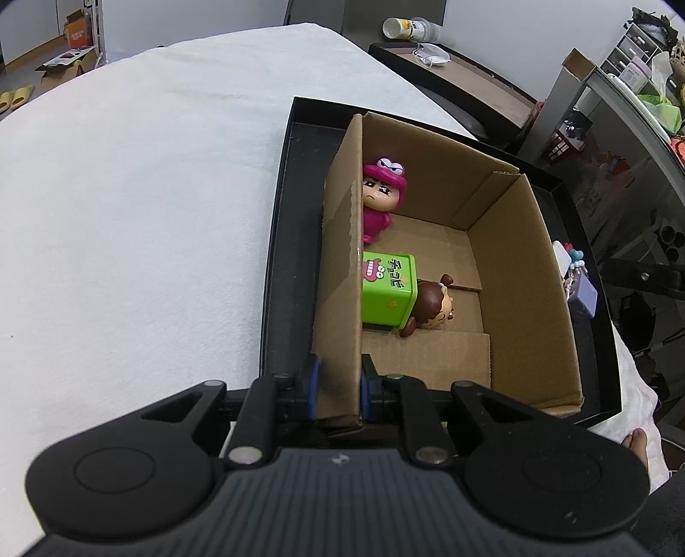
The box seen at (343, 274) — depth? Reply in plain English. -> Seen from the camera, the box seen at (343, 274) lies at a depth of 0.155 m.
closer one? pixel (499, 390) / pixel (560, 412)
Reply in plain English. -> Of pixel (499, 390) and pixel (560, 412), the camera is closer to pixel (560, 412).
